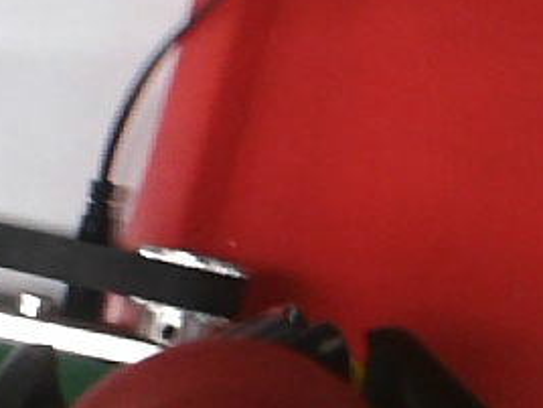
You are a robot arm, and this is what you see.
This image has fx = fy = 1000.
the point at (345, 315) depth (meters) ... 0.286
nearer to lens (the point at (213, 404) / the point at (529, 311)) ... point at (213, 404)
camera proximity the point at (475, 356) vs the point at (57, 323) ... point at (57, 323)
distance camera to the point at (262, 33) (meters) ... 0.282
distance the point at (213, 404) to the point at (475, 356) (meters) ... 0.209
the point at (276, 35) depth from viewpoint (meters) ... 0.289
